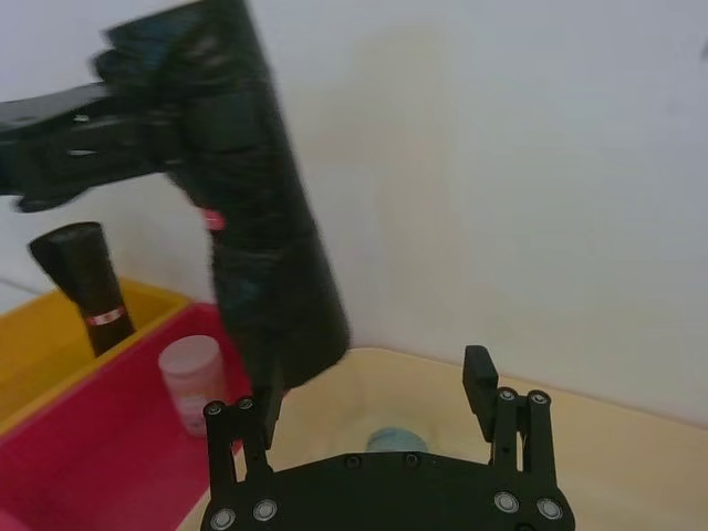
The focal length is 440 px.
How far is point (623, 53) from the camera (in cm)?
22.7
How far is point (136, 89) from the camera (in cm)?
14.2
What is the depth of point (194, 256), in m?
0.453
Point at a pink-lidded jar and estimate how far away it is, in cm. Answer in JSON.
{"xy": [190, 364], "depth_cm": 35.7}
